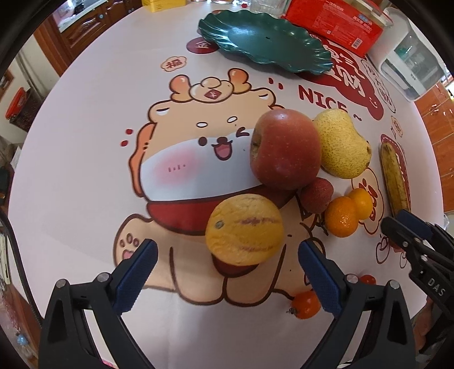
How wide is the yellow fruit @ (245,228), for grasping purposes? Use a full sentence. A gripper closing on the yellow fruit @ (245,228) needs an opening of about 0.052 m.
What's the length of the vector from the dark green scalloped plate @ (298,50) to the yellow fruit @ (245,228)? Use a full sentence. From the dark green scalloped plate @ (298,50) to the yellow fruit @ (245,228) it is 0.321 m.
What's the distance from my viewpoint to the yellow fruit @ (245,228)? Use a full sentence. The depth of the yellow fruit @ (245,228) is 0.098 m.
